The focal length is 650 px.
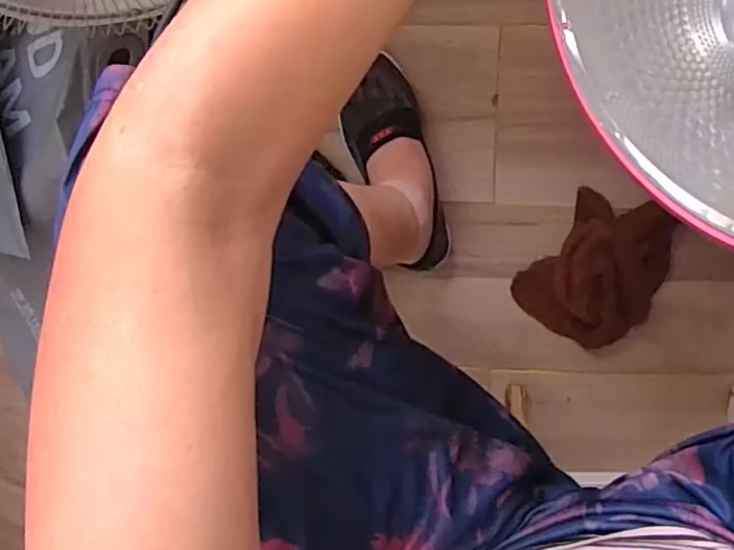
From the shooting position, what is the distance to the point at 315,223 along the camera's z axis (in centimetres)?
33.5

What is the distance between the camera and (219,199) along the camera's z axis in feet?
0.636

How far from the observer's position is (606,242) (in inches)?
24.55

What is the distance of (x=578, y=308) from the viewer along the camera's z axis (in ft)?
2.146

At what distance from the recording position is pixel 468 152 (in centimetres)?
69.4

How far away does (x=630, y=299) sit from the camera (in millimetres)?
643

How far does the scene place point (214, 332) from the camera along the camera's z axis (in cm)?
18.0

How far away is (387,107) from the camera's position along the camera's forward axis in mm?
653

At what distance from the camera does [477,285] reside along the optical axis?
0.728 meters

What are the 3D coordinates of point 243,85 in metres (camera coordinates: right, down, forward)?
(-0.040, -0.055, 0.189)
